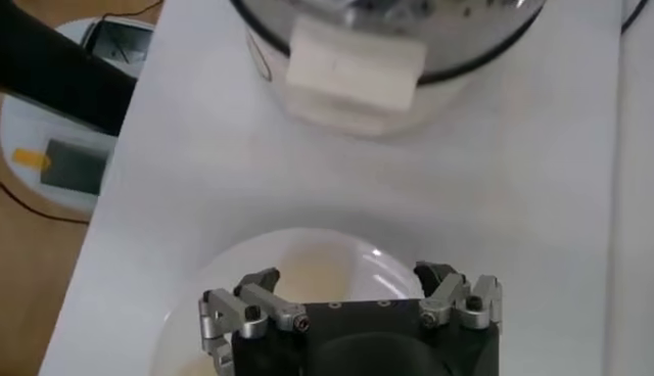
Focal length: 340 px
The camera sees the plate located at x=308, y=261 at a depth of 36.5 centimeters.
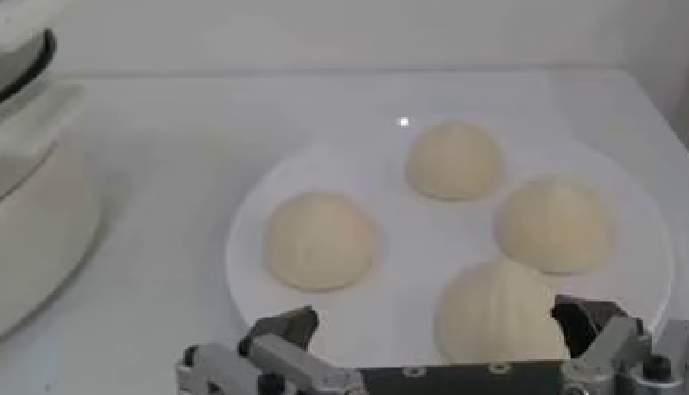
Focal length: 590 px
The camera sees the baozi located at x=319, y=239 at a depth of 44.0 centimeters.
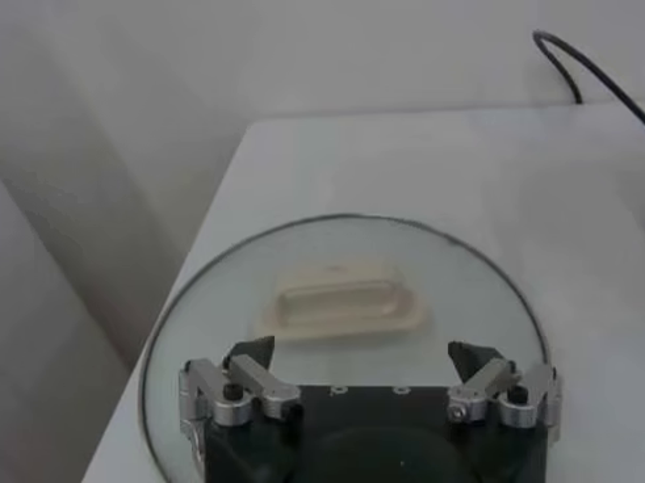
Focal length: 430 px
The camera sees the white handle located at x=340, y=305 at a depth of 28.8 centimeters.
